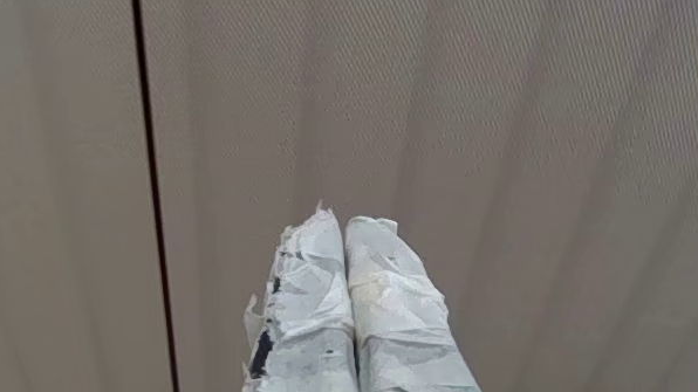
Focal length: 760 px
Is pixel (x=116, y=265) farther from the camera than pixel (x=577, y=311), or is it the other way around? pixel (x=577, y=311)
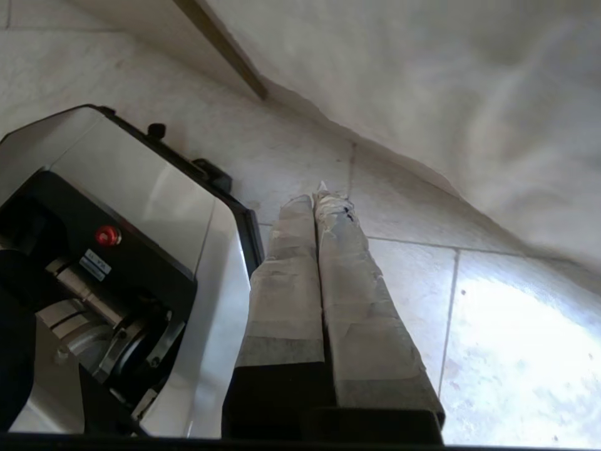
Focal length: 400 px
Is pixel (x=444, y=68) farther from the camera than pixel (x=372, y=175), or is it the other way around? pixel (x=372, y=175)
